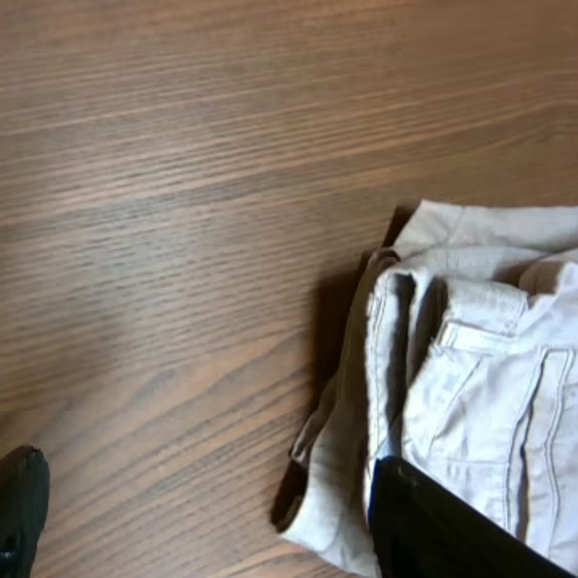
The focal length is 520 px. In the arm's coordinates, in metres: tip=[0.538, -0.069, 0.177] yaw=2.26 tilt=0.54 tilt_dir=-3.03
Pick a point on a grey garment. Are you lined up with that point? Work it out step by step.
Grey garment: pixel (533, 366)
Going straight down, the gripper lands at: (99, 350)
Gap right in the image ~ 0.247 m
Gap up in the image ~ -0.012 m
Image right, in the arm's axes = (cos(yaw), sin(yaw)) = (cos(2.26), sin(2.26)) = (-0.636, 0.772)
Image up, in the arm's axes = (-sin(yaw), cos(yaw)) = (-0.772, -0.636)
Move = gap right * image right + gap up * image up = 0.247 * (-0.636, 0.772) + (-0.012) * (-0.772, -0.636) = (-0.148, 0.198) m
New position = tip + move = (0.538, -0.069) + (-0.148, 0.198) = (0.390, 0.129) m
Distance to move = sqrt((-0.148)**2 + 0.198**2) = 0.247 m
Lined up (within 0.02 m)? 0.247 >= 0.02, so no
